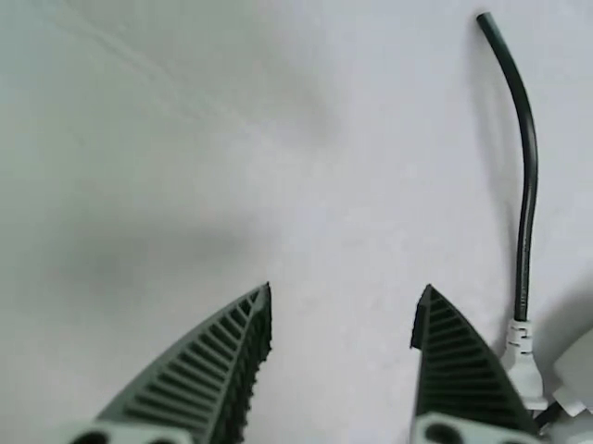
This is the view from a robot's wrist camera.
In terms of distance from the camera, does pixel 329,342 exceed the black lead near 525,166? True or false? True
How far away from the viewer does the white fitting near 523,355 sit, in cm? 17.9
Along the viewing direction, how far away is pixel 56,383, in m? 0.195
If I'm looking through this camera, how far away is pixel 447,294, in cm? 18.2
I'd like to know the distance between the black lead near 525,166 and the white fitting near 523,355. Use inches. 3.2
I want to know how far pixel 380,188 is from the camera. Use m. 0.173
